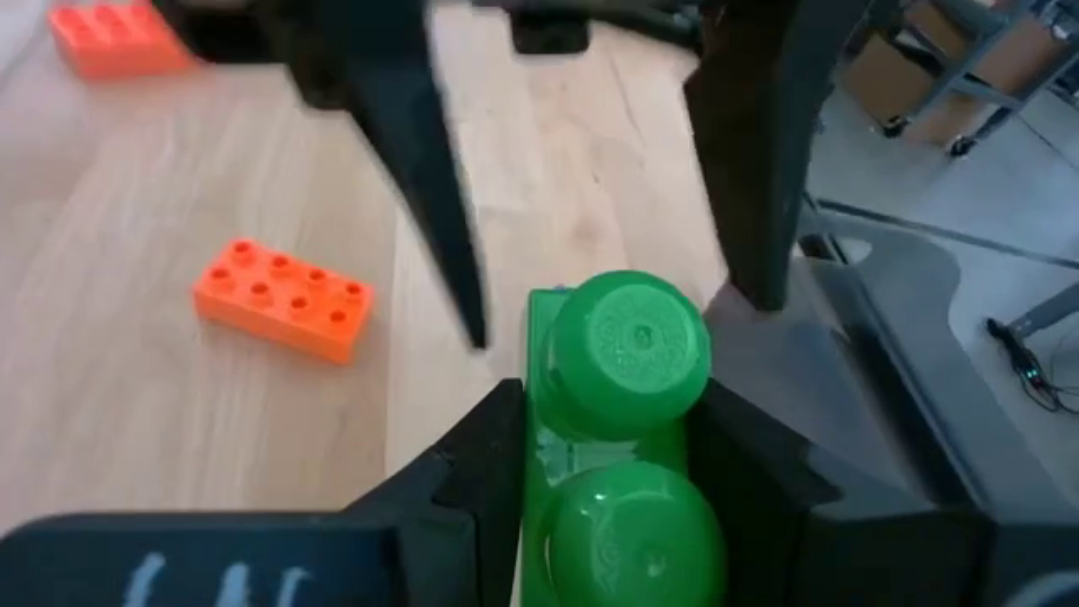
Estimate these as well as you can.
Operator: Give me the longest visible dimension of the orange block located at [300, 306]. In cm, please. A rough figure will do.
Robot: Around 6 centimeters, longest side.
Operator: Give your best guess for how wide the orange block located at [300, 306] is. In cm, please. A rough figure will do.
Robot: I'd say 3 centimeters.
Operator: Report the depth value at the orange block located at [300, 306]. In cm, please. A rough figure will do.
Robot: It's about 22 centimeters away.
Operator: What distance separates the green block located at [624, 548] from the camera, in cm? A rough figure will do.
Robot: It's 7 centimeters away.
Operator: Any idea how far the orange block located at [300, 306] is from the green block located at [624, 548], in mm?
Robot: Roughly 187 millimeters in a straight line.
